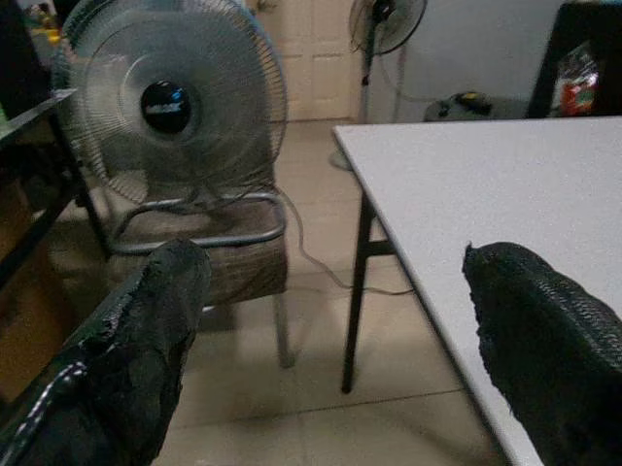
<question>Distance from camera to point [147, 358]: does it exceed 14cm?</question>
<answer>No.</answer>
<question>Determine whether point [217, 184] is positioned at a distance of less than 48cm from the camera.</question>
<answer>No.</answer>
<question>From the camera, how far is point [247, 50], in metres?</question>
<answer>0.718m.</answer>
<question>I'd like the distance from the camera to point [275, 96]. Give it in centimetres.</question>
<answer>76.5cm.</answer>
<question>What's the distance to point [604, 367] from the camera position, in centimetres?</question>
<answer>5.9cm.</answer>
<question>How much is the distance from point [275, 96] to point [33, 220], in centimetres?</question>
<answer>62.2cm.</answer>
